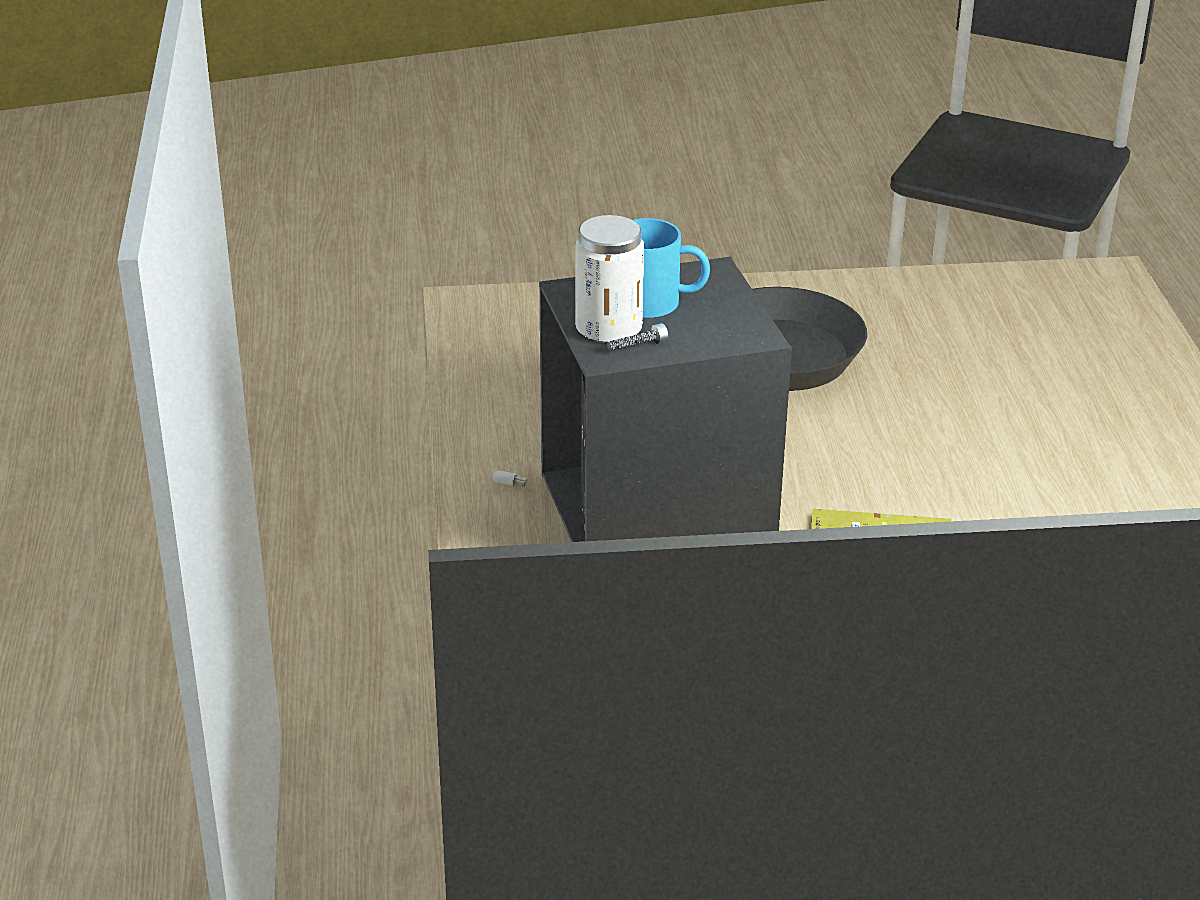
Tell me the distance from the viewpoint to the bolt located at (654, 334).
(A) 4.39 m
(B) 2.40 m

B

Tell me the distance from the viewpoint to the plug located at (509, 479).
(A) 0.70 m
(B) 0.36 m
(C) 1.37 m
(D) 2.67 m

D

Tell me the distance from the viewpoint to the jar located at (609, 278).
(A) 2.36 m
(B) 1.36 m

A

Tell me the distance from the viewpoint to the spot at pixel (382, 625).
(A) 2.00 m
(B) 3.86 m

B

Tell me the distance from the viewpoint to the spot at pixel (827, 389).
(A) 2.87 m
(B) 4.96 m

A

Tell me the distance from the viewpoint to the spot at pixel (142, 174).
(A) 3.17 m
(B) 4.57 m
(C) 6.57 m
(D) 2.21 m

D

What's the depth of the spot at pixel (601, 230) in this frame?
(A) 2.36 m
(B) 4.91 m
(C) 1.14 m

A

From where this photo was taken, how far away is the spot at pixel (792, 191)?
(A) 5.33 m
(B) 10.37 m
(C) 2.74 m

A

